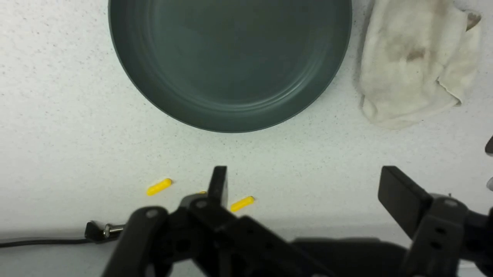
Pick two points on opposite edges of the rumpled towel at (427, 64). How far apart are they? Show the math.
Physical span ~ 15.6 cm
Opposite edges: (360, 64), (478, 64)
Apparent span = 478 - 360 = 118 px
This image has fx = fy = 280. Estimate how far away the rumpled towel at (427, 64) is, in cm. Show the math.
Depth = focal length * physical span / apparent span = 280 * 15.6 / 118 = 37.0 cm
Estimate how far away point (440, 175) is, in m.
0.53
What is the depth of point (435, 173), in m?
0.52
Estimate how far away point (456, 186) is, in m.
0.55
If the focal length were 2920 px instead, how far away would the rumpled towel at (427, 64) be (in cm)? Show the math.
Depth = focal length * physical span / apparent span = 2920 * 15.6 / 118 = 386.0 cm
